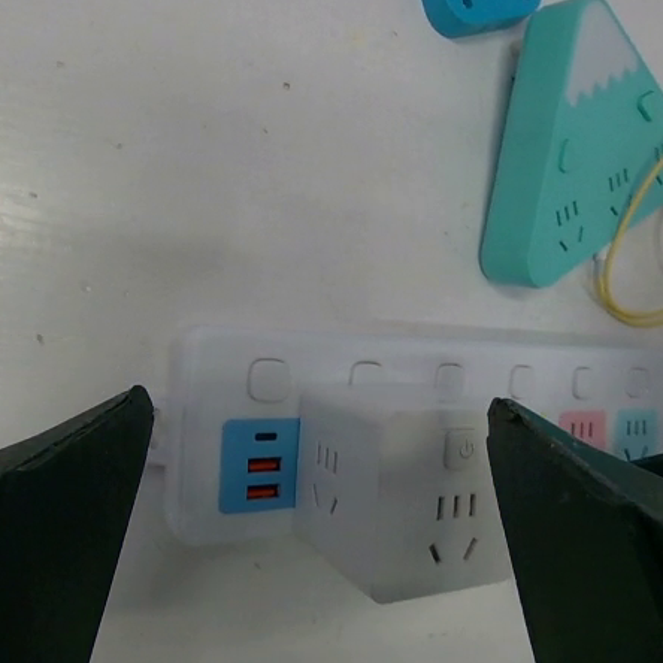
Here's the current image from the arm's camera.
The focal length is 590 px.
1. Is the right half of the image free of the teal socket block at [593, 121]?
no
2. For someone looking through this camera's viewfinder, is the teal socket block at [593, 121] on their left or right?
right
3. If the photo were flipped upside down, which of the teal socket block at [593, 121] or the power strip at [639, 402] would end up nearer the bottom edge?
the teal socket block
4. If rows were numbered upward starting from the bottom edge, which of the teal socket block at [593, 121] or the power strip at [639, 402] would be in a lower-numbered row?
the power strip
